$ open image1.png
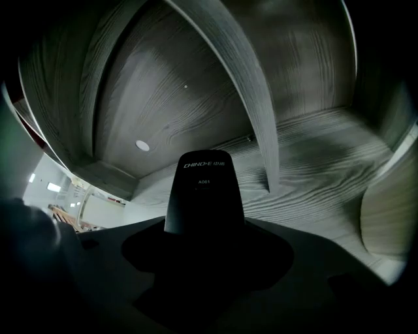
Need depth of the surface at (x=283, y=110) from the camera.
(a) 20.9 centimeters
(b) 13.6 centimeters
(b)

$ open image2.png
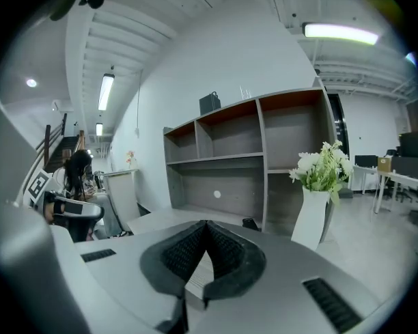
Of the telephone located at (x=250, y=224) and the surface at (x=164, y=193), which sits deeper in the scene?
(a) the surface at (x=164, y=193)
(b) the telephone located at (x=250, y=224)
(a)

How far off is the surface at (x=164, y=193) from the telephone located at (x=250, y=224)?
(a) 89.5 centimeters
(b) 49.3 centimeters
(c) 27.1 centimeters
(a)

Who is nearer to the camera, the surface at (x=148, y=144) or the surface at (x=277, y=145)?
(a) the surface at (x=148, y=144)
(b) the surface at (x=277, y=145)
(b)

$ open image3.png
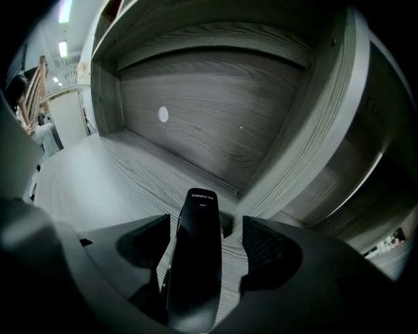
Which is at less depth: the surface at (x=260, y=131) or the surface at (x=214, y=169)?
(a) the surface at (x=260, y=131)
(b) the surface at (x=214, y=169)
(a)

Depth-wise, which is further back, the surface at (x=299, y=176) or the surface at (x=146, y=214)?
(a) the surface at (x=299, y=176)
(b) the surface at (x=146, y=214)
(b)

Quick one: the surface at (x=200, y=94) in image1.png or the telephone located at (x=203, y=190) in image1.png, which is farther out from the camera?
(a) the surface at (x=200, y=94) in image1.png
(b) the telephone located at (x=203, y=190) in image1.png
(a)

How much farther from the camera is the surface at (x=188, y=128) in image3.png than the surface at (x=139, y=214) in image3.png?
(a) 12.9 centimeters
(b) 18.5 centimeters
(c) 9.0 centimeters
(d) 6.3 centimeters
(c)

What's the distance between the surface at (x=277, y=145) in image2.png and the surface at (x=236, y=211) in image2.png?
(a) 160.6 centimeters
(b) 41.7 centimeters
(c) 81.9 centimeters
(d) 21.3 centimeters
(b)

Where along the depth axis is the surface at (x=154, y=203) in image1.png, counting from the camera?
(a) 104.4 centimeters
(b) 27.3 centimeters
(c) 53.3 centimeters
(b)

